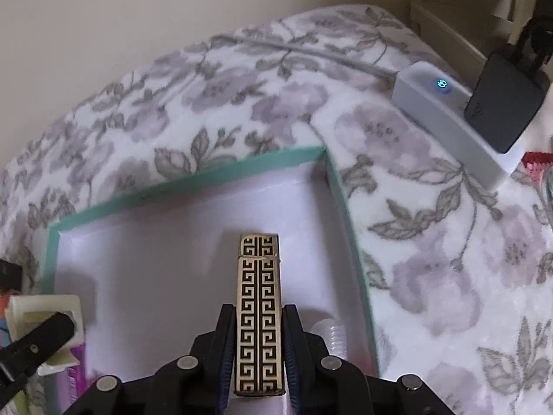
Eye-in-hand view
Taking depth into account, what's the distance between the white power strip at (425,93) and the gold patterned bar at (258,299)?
185 mm
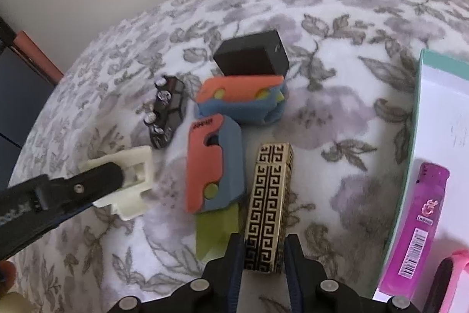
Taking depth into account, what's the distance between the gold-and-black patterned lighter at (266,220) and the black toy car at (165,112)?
121 mm
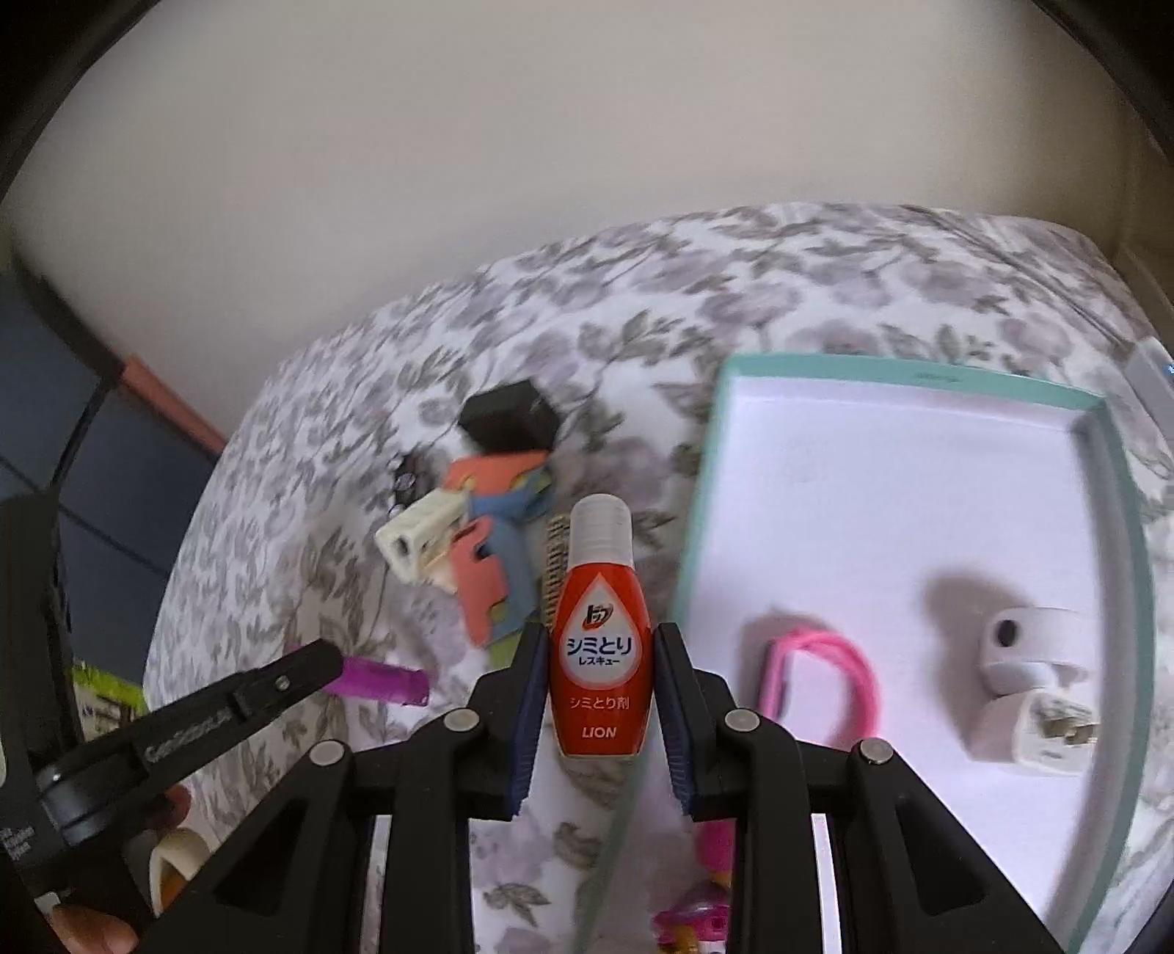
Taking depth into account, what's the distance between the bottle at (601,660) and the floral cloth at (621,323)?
267 mm
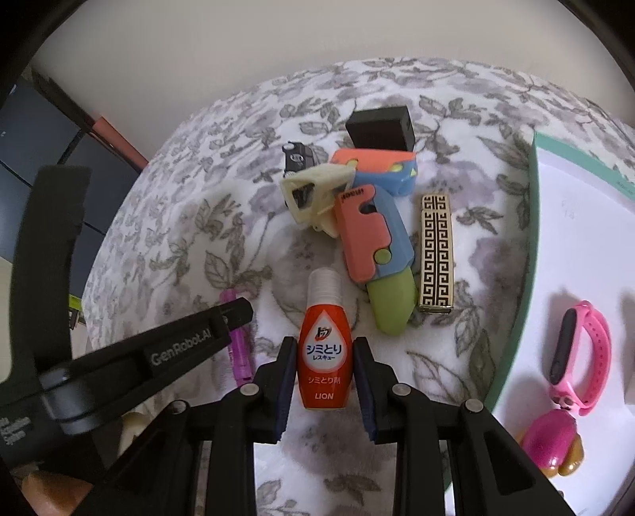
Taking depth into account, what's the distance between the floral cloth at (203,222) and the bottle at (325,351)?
231 mm
